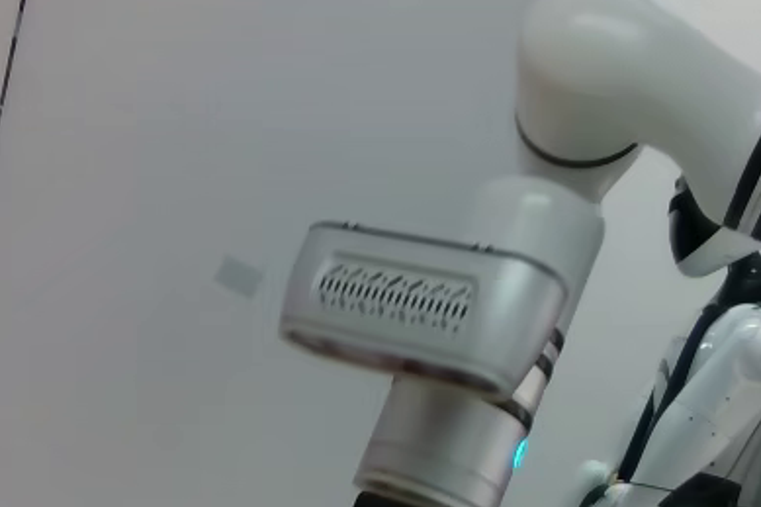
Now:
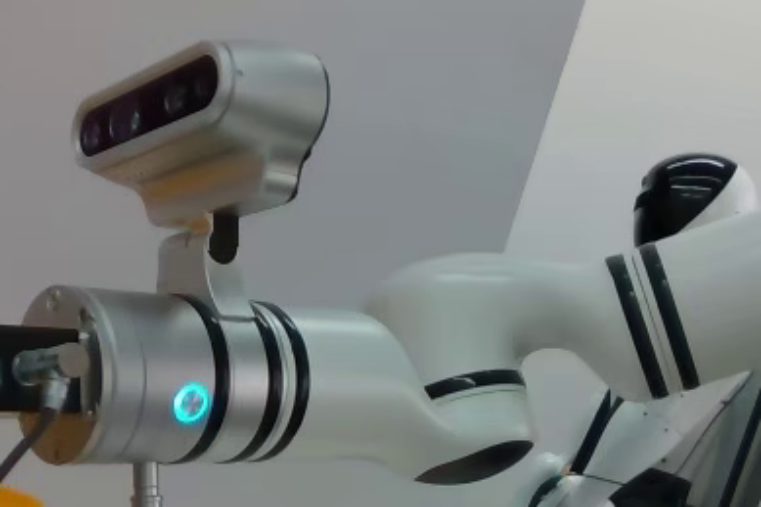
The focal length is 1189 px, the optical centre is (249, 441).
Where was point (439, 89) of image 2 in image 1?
[472, 119]
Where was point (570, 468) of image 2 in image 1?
[617, 476]
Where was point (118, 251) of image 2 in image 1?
[159, 295]
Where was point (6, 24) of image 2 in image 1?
[41, 78]
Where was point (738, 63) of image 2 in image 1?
out of view
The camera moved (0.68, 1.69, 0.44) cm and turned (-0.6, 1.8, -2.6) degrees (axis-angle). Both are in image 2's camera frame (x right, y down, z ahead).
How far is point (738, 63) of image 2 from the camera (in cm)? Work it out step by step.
In image 1: out of view, so can't triangulate
Depth by eye ≈ 234.4 cm
